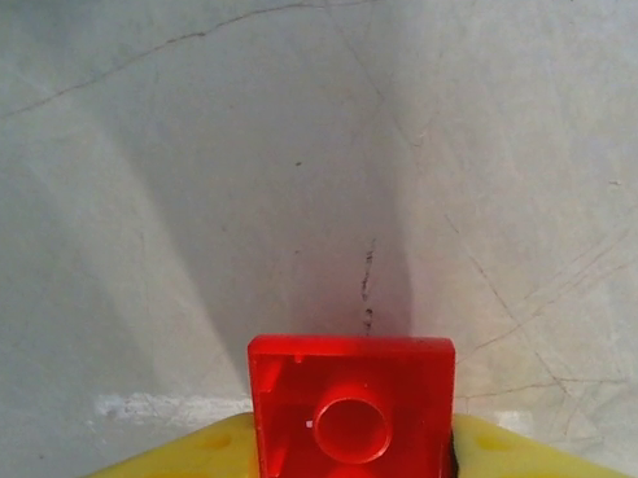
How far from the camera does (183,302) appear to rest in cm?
10.7

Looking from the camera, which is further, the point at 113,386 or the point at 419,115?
the point at 113,386

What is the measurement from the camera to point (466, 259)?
94mm

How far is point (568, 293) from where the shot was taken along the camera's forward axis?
92 mm

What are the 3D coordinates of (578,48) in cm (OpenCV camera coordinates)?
(4.3, -3.1, 8.2)

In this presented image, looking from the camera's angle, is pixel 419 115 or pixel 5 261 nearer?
pixel 419 115

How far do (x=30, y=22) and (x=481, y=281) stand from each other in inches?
3.82

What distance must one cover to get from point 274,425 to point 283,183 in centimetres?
4.3

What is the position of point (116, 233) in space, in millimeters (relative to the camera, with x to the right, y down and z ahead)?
(-41, -1, 105)

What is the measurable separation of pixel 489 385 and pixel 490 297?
19mm

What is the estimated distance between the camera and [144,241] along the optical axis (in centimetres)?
10.5

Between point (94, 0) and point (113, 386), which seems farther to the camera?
point (113, 386)

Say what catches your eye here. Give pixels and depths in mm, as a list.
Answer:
- red brick [352,444]: 79 mm

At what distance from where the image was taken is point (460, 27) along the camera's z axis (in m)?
0.084

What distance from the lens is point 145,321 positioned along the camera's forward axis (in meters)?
0.109

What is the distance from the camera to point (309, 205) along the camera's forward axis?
9.7 cm

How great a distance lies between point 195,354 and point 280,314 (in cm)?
2.2

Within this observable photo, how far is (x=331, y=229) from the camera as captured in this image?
9.7 cm
